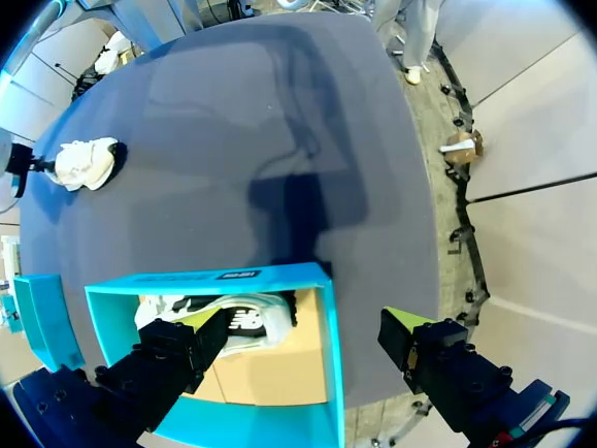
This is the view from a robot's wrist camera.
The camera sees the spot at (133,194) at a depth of 355 mm.
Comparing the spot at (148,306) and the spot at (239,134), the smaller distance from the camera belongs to the spot at (148,306).
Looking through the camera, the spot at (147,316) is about 272 mm away.
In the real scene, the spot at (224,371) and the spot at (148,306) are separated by 186 mm, point to point.
